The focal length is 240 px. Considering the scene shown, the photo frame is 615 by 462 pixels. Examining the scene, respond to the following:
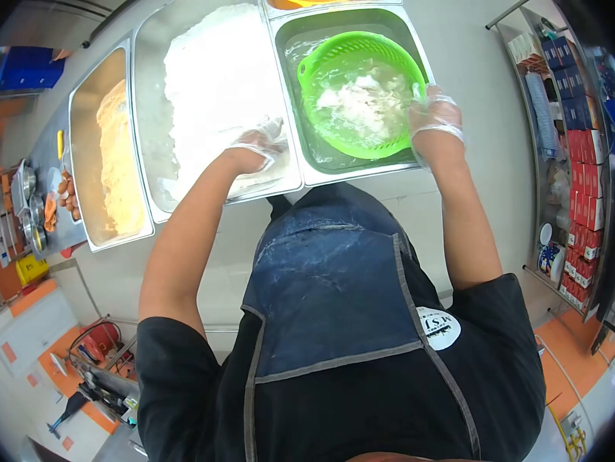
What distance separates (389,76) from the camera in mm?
348

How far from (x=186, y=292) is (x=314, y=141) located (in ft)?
1.087

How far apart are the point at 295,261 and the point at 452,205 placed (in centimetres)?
25.8

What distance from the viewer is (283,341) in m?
0.233

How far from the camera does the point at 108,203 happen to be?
53.6cm

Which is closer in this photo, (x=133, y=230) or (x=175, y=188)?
(x=175, y=188)

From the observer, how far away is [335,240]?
0.356 meters

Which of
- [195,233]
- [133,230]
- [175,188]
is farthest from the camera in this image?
[133,230]

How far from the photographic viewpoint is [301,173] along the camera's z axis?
37.0cm

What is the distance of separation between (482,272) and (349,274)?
217 mm

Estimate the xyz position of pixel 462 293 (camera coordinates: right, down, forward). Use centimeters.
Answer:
(25.0, 9.8, 30.9)

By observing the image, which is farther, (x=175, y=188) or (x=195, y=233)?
(x=175, y=188)

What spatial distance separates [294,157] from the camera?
36.2 centimetres

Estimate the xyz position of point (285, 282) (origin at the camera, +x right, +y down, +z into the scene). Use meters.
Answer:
(-0.032, 0.075, 0.339)

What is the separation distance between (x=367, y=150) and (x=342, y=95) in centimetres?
11.3

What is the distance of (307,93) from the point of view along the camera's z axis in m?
0.382

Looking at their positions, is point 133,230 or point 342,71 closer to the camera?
point 342,71

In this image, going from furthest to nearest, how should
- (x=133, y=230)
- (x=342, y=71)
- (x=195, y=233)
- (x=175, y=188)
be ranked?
(x=133, y=230)
(x=175, y=188)
(x=342, y=71)
(x=195, y=233)

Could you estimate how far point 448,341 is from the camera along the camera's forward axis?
0.622 feet

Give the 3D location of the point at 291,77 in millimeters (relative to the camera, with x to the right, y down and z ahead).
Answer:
(-28, -283, 369)

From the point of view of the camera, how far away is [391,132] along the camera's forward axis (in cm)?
38.5

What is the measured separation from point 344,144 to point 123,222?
0.655 metres

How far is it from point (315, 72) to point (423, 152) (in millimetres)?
242
